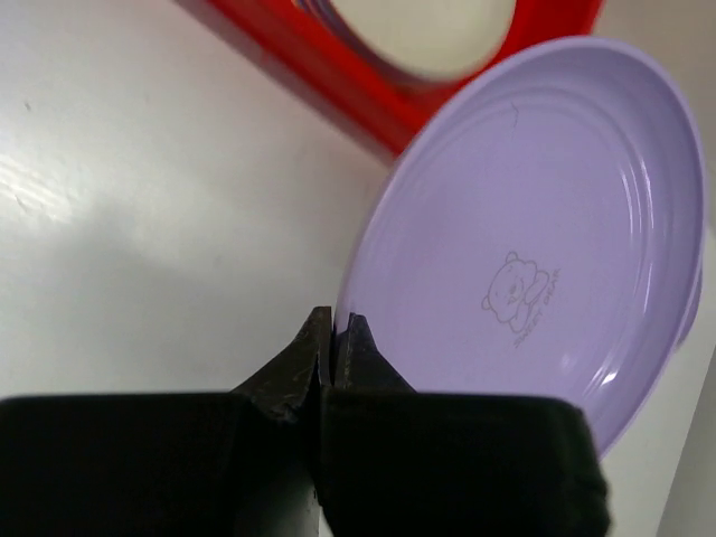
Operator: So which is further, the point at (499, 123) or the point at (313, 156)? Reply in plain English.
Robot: Between the point at (499, 123) and the point at (313, 156), the more distant from the lens is the point at (313, 156).
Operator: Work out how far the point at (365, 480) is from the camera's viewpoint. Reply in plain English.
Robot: Seen from the camera, the point at (365, 480) lies at a depth of 3.0 cm.
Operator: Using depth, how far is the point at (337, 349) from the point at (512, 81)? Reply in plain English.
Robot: The distance separating the point at (337, 349) and the point at (512, 81) is roughly 11.0 cm.
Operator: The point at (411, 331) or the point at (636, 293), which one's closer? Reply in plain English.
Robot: Of the point at (636, 293) and the point at (411, 331), nearest the camera position is the point at (411, 331).
